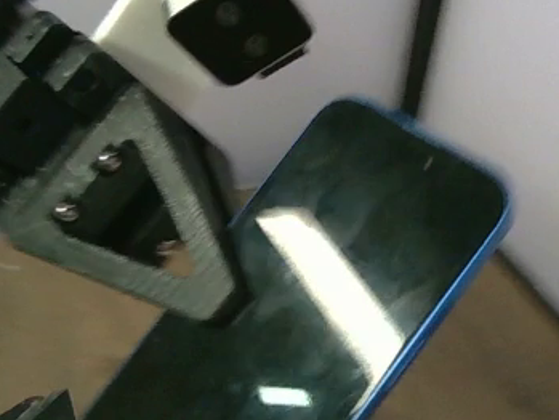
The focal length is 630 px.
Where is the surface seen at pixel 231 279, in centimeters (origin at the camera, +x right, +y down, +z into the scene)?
(-1.3, 1.9, 17.3)

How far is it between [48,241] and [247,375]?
0.079 m

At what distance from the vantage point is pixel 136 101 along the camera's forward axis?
7.83 inches

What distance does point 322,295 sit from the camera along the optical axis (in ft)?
0.530

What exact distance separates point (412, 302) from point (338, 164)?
4.7 cm

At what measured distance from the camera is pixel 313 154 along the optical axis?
182 millimetres

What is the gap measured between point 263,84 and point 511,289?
1.244 ft

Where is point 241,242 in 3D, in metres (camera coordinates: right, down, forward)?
(-0.011, 0.010, 0.184)

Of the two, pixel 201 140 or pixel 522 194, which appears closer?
pixel 201 140

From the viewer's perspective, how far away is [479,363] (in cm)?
57.6

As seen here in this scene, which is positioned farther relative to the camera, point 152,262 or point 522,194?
point 522,194

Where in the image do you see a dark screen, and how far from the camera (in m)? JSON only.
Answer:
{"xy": [295, 375], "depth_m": 0.156}

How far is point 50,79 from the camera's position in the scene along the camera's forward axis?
0.200 metres

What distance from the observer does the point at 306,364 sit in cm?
15.6

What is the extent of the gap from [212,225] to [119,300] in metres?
0.472

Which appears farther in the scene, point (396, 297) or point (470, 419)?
point (470, 419)

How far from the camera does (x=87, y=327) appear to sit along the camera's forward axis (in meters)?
0.598

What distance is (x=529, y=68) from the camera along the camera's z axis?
650 mm
